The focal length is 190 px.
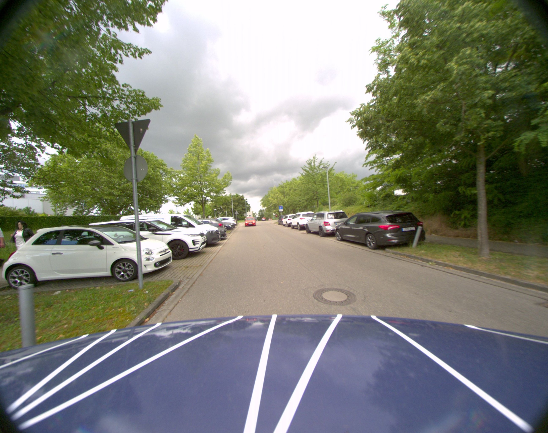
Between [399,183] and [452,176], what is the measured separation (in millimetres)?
2469

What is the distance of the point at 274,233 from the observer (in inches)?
700

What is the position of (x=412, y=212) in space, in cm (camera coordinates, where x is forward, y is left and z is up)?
(1177, -839, 36)

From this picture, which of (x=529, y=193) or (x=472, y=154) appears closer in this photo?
(x=472, y=154)

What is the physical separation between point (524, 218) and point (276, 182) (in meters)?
69.3

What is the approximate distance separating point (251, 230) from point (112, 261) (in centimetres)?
1702

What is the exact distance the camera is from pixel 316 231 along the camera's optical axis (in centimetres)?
1348

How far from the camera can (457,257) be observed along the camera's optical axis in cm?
553

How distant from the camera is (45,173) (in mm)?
15441

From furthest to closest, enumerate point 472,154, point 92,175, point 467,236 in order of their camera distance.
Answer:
point 92,175
point 467,236
point 472,154

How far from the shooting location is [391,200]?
14.7 metres

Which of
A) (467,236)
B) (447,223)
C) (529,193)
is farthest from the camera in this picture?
(447,223)

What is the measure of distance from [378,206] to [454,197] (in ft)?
24.4

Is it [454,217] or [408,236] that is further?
[454,217]

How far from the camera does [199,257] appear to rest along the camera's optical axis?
8258 millimetres

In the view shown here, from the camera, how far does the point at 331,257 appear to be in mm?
7417

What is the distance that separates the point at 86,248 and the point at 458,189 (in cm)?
1371

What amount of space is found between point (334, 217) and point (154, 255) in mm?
9517

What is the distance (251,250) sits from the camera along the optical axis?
9.53m

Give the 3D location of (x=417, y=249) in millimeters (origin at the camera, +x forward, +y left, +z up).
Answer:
(6396, -4715, -1033)

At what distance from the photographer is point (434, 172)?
7962 mm

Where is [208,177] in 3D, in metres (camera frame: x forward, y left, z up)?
(18.10, 6.24, 3.87)

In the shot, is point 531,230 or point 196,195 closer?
point 531,230
